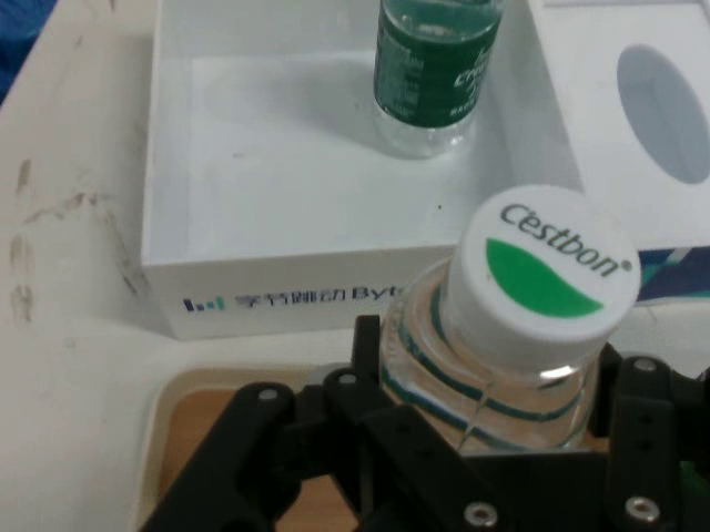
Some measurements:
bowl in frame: No
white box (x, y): x=166, y=166
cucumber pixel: Not found
